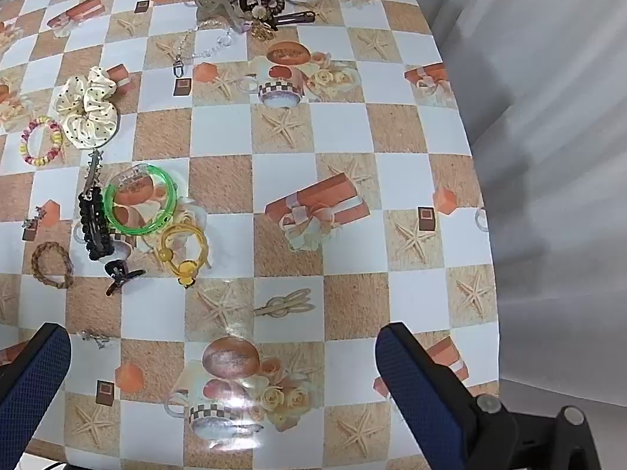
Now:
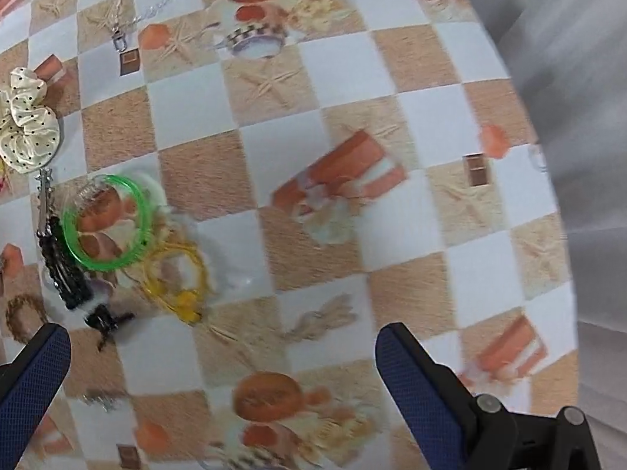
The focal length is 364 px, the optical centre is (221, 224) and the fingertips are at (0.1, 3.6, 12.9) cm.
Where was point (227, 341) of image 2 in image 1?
[211, 307]
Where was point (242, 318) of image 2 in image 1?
[225, 291]
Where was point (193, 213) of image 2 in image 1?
[206, 207]
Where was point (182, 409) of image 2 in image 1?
[162, 356]
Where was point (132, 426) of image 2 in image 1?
[116, 365]
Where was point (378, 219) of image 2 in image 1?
[342, 239]
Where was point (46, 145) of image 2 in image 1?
[104, 132]
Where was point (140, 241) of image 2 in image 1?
[161, 219]
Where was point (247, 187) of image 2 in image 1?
[250, 197]
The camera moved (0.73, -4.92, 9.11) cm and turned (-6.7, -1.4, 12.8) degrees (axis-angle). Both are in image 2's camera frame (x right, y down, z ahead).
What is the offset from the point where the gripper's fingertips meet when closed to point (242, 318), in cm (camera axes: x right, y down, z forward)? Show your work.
Match in image 1: (225, 291)
Lens distortion: small
Without the rotation = (225, 291) rotated by (6.7, 1.4, -12.8) degrees = (244, 245)
Parallax in y = 245 - 318 = -73 px
Pixels from centre = 245 - 224 = 21 px
Depth = (focal length * move down - pixels from centre * move ahead) / parallax = (364 * (-4.92) - 21 * 9.11) / (-73) = (-1790.88 - 191.31) / (-73) = -1982.19 / (-73) = 27.2 cm
Right of the camera ≈ 1.5 cm
Down from the camera ≈ 7.2 cm
From the fingertips = (right, down, depth) - fingertips = (1.5, 7.2, 27.2) - (0.1, 3.6, 12.9) = (1.4, 3.6, 14.3) cm
Between the fingers? no
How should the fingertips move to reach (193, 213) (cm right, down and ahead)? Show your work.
Match in image 1: (206, 207)
Lens distortion: small
Without the rotation = (206, 207) rotated by (6.7, 1.4, -12.8) degrees = (207, 167)
Parallax in y = 167 - 213 = -46 px
Pixels from centre = 167 - 224 = -57 px
Depth = (focal length * move down - pixels from centre * move ahead) / parallax = (364 * (-4.92) - (-57) * 9.11) / (-46) = (-1790.88 - (-519.27)) / (-46) = -1271.61 / (-46) = 27.6 cm
Right of the camera = (x - centre x) * depth / focal length = (193 - 221) * 27.6 / 364 = -2.1 cm
Down from the camera = (y - centre y) * depth / focal length = (213 - 224) * 27.6 / 364 = -0.8 cm
From the fingertips = (right, down, depth) - fingertips = (-2.1, -0.8, 27.6) - (0.1, 3.6, 12.9) = (-2.2, -4.4, 14.7) cm
Between the fingers? no
